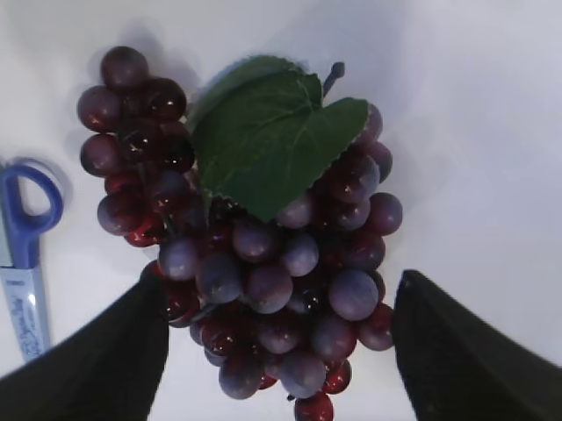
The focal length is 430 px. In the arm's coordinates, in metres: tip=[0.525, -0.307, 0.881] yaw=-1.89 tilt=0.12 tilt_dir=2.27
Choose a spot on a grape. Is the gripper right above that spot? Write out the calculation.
Grape: at (352, 293)
Going straight down, the gripper lands at: (283, 210)
Gap right in the image ≈ 0.026 m
Gap up in the image ≈ -0.029 m
Image right, in the arm's axes = (cos(yaw), sin(yaw)) = (cos(-1.89), sin(-1.89)) = (-0.314, -0.949)
Image up, in the arm's axes = (-sin(yaw), cos(yaw)) = (0.949, -0.314)
Move = gap right · image right + gap up · image up = 0.026 · (-0.314, -0.949) + (-0.029) · (0.949, -0.314) = (-0.036, -0.016) m
Goal = tip + move = (0.525, -0.307) + (-0.036, -0.016) = (0.489, -0.323) m
Distance to move = √((-0.036)² + (-0.016)²) = 0.039 m
Lined up (within 0.02 m)? 0.039 ≥ 0.02, so no
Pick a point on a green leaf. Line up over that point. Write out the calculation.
Green leaf: at (268, 140)
Going straight down, the gripper lands at: (283, 210)
Gap right in the image ≈ -0.005 m
Gap up in the image ≈ 0.027 m
Image right, in the arm's axes = (cos(yaw), sin(yaw)) = (cos(-1.89), sin(-1.89)) = (-0.314, -0.949)
Image up, in the arm's axes = (-sin(yaw), cos(yaw)) = (0.949, -0.314)
Move = gap right · image right + gap up · image up = -0.005 · (-0.314, -0.949) + 0.027 · (0.949, -0.314) = (0.027, -0.004) m
Goal = tip + move = (0.525, -0.307) + (0.027, -0.004) = (0.552, -0.311) m
Distance to move = √(0.027² + (-0.004)²) = 0.027 m
Already lined up (within 0.02 m)? 0.027 ≥ 0.02, so no
